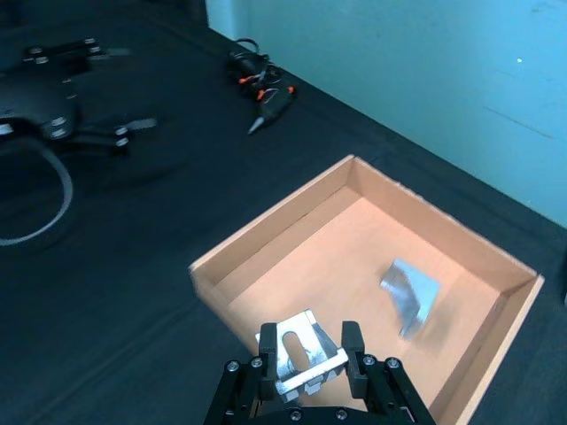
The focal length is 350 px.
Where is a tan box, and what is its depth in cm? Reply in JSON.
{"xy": [317, 252], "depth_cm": 32.4}
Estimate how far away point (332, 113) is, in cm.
47.7
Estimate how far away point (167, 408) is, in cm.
23.2
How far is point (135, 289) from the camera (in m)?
0.29
